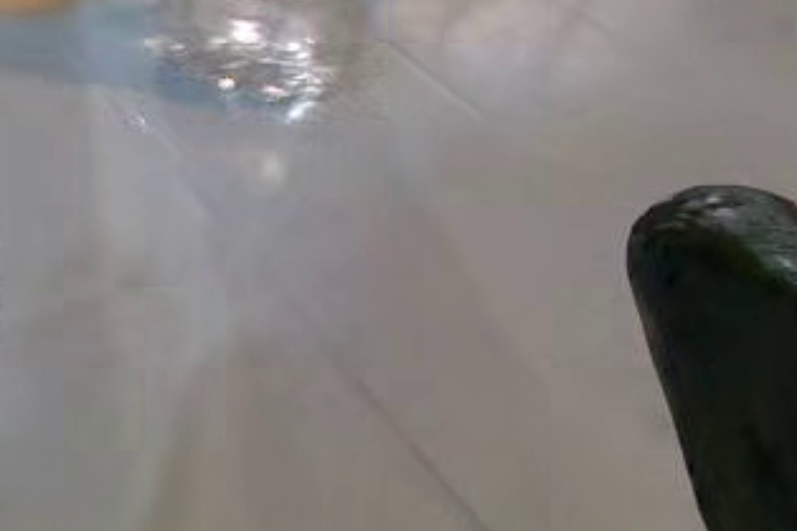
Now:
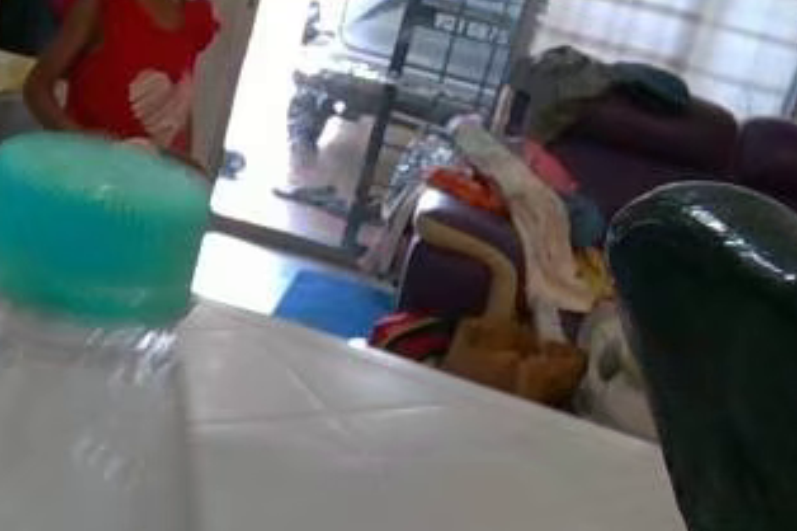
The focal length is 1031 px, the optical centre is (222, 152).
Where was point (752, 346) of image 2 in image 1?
on the gripper
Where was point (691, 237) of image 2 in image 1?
on the gripper
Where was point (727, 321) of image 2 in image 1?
on the gripper
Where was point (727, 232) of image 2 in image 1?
on the gripper
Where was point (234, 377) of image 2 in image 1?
out of view
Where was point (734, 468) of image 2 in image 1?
on the gripper
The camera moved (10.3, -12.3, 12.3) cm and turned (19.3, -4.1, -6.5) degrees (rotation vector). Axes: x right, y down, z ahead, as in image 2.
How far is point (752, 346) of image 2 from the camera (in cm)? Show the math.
In image 1: it moves with the camera, so can't triangulate
Depth by eye ~ 7.7 cm
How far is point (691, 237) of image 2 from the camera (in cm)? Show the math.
In image 1: it moves with the camera, so can't triangulate
Depth by eye ~ 8.5 cm
